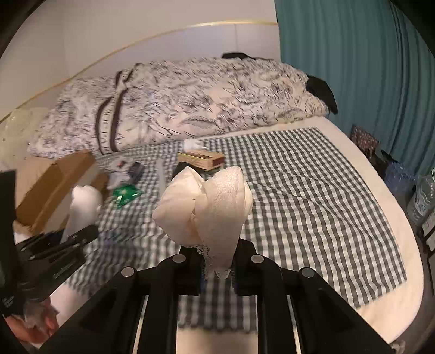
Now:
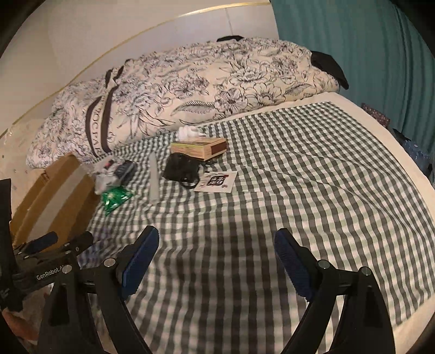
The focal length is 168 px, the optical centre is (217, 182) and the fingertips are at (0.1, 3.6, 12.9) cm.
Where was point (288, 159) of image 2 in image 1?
[272, 175]
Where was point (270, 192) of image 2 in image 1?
[256, 199]
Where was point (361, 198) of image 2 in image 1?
[326, 209]
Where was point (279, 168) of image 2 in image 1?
[264, 182]
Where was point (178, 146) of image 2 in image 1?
[185, 157]
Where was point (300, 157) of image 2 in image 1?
[282, 175]
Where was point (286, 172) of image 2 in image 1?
[269, 185]
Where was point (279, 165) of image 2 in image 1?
[265, 180]
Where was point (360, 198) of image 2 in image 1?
[325, 209]
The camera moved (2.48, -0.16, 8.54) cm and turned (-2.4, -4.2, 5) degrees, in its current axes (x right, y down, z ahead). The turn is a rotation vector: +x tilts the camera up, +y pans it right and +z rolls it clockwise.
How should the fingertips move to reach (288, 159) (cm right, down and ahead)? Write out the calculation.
In image 1: (272, 175)
Lens distortion: small
Without the rotation = (272, 175) rotated by (2.4, 4.2, -5) degrees = (285, 162)
Shift in x = 285 - 288 = -3 px, too small to triangulate
Estimated depth ≈ 29.7 cm
Right of the camera ≈ 13.4 cm
Down from the camera ≈ -4.5 cm
From the fingertips = (right, down, depth) - fingertips = (13.4, -4.5, 29.7) - (0.1, 3.6, 12.9) = (13.3, -8.1, 16.8) cm
Would the fingertips close on that exact spot? no
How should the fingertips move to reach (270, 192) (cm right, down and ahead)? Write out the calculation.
In image 1: (256, 199)
Lens distortion: small
Without the rotation = (256, 199) rotated by (2.4, 4.2, -5) degrees = (270, 188)
Shift in y = 188 - 192 = -4 px, too small to triangulate
Estimated depth ≈ 25.4 cm
Right of the camera ≈ 8.3 cm
Down from the camera ≈ 1.4 cm
From the fingertips = (right, down, depth) - fingertips = (8.3, 1.4, 25.4) - (0.1, 3.6, 12.9) = (8.2, -2.2, 12.5) cm
Would the fingertips close on that exact spot? no
